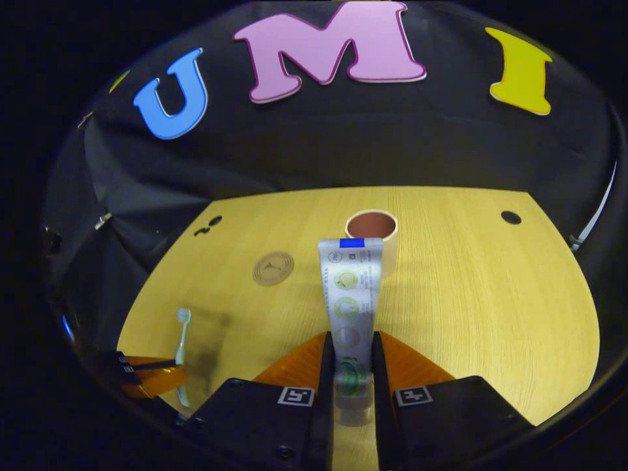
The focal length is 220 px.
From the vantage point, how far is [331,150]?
46.9 centimetres

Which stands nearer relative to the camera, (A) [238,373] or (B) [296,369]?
(B) [296,369]

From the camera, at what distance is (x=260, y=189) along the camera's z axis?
667 mm

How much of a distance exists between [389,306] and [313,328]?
0.406 ft

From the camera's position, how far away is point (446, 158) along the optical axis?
1.303 feet

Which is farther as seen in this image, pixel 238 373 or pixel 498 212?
pixel 498 212

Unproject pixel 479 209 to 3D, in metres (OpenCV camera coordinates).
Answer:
(0.403, -0.080, 0.395)

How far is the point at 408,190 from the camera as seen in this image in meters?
0.53

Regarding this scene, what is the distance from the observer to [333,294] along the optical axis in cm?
11.1

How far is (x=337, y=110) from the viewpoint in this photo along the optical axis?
1.191 ft

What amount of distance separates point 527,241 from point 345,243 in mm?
471

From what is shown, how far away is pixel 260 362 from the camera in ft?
0.86

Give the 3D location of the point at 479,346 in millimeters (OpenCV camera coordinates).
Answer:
(220, 178, 181)

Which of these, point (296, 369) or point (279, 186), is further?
point (279, 186)

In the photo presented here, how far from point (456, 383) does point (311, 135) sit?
51.5 cm

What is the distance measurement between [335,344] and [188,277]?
492 millimetres

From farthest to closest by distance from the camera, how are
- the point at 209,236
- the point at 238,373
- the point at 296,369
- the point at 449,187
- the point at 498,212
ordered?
1. the point at 209,236
2. the point at 449,187
3. the point at 498,212
4. the point at 238,373
5. the point at 296,369

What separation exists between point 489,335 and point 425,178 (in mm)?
451

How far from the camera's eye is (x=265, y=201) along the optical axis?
677 mm

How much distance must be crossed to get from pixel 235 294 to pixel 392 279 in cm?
30.4

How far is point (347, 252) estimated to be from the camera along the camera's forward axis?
0.347 feet

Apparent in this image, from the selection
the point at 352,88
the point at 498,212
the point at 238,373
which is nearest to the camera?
the point at 238,373

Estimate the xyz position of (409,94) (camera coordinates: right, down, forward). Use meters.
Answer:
(0.167, -0.319, 0.289)
